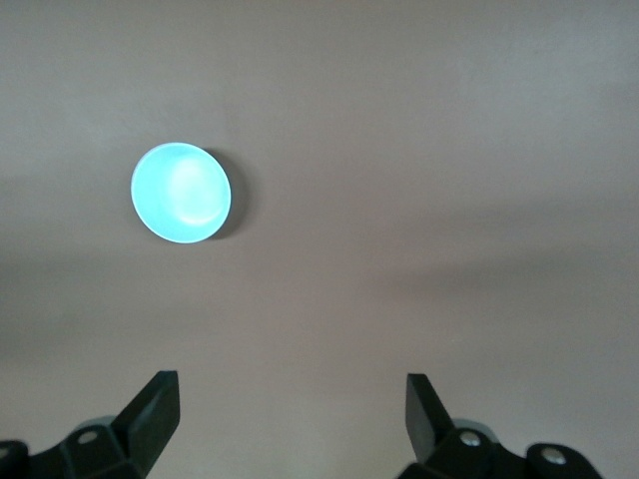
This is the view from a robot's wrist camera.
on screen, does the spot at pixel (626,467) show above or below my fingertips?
below
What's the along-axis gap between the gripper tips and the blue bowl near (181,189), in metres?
about 0.35 metres
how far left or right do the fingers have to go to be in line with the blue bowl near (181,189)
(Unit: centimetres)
left 17 centimetres
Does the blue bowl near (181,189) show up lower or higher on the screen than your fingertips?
higher
